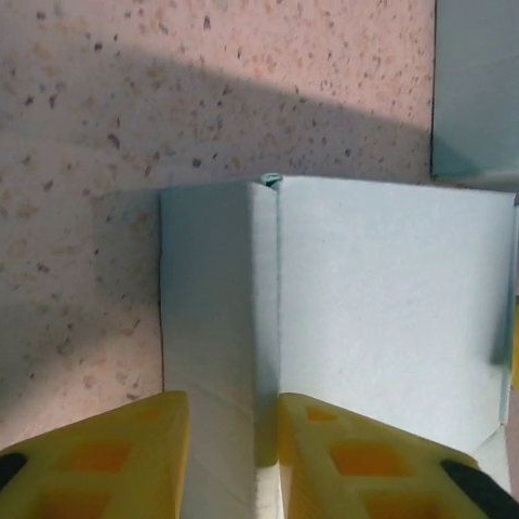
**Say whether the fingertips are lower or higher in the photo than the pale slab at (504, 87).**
The fingertips are lower in the photo.

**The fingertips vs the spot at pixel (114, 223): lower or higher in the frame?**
In the frame, the fingertips appear lower than the spot at pixel (114, 223).

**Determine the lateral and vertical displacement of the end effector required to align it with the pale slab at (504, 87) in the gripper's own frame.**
11.8 cm to the right and 5.7 cm up should do it.

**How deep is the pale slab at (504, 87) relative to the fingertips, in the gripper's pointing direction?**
Looks like 13.2 cm.

